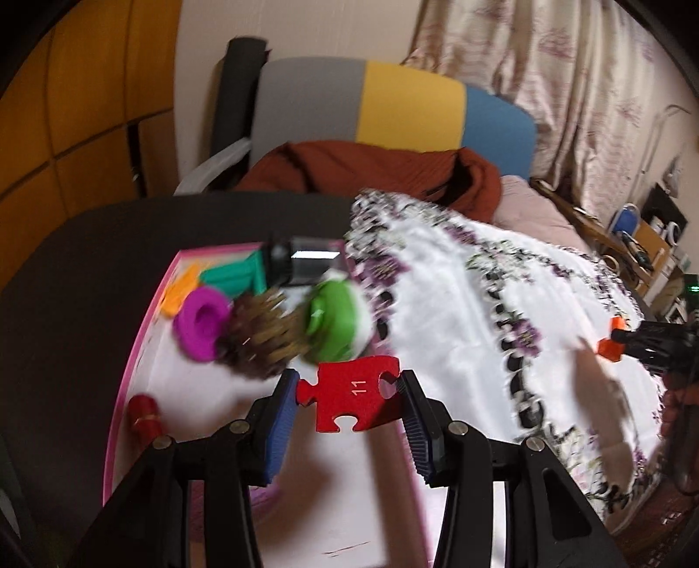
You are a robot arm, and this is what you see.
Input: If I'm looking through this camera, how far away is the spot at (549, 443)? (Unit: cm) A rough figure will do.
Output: 16 centimetres.
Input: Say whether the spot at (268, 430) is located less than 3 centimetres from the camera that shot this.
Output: No.
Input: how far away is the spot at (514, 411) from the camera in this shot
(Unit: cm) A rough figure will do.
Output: 20 centimetres.
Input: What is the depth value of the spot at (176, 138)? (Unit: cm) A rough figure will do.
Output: 94 centimetres.
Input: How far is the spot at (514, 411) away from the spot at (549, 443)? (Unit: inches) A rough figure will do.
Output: 2 inches.
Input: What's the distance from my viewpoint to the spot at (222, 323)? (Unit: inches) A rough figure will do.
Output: 8 inches.
